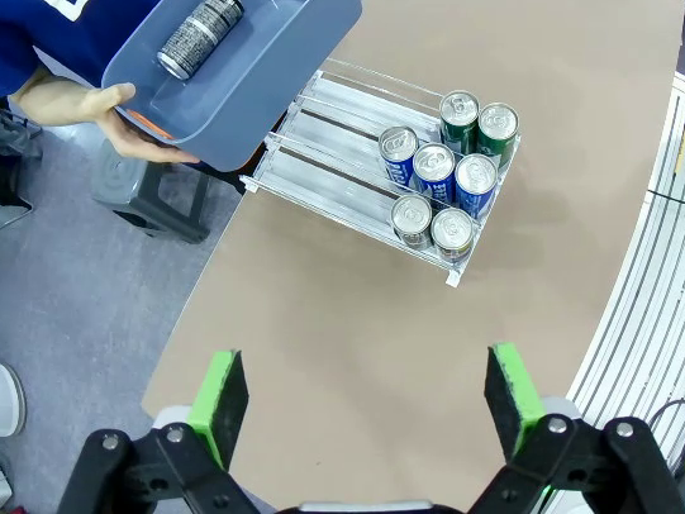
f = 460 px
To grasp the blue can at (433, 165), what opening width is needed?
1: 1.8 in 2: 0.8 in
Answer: 1
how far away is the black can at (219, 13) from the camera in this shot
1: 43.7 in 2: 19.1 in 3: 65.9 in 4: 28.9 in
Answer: 2
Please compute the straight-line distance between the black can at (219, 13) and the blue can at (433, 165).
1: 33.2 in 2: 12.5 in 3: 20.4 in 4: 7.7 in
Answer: 2
